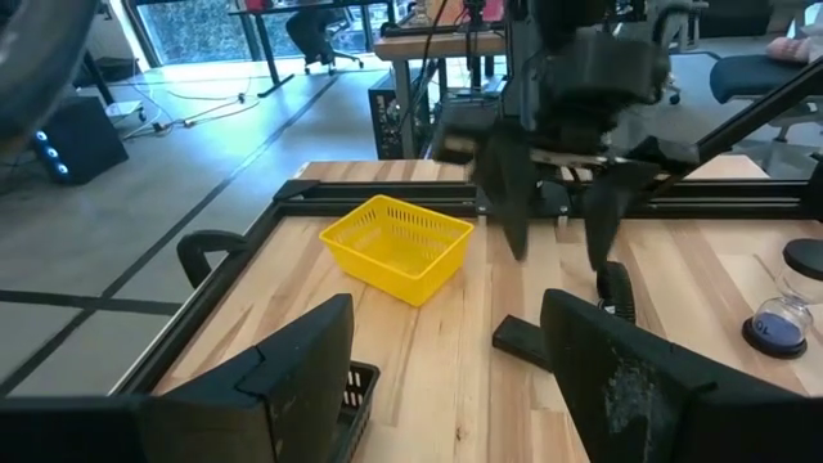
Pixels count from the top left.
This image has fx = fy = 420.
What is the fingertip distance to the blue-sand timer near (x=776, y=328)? 40.7 centimetres
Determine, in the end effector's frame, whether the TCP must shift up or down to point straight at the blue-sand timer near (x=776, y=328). down
